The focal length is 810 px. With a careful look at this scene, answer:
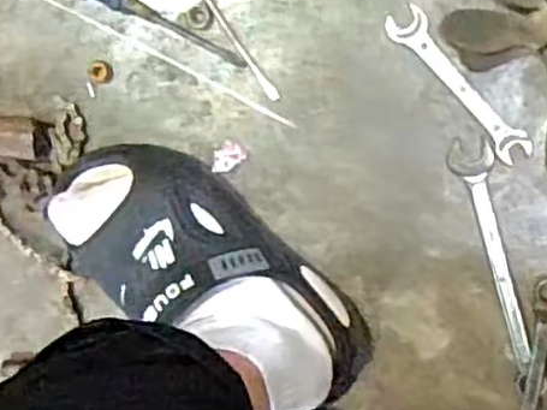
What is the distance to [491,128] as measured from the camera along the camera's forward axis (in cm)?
61.9

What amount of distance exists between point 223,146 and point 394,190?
14.3 cm

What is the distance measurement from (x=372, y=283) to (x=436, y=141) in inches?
4.91

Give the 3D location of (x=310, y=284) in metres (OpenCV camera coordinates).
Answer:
(0.029, 0.062, 0.629)

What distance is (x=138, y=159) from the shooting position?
0.630 m

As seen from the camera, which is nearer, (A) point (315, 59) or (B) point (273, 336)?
(B) point (273, 336)

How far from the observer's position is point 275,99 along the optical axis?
2.107ft

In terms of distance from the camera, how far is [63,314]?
68.9 cm

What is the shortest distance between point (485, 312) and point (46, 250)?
0.364 metres

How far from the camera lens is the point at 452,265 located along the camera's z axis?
2.096ft

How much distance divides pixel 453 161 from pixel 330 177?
0.098 m

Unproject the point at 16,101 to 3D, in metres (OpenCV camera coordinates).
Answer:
(-0.213, -0.086, 0.684)

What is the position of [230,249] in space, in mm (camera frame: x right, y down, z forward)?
(-31, 33, 594)

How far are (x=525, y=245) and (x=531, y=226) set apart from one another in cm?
1.6

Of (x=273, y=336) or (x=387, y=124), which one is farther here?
(x=387, y=124)

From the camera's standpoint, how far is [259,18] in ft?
2.095

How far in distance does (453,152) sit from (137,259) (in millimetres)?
255

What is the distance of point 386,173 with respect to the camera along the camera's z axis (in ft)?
2.098

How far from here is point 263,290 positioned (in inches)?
23.61

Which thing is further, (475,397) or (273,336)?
(475,397)

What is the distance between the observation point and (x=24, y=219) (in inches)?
26.73
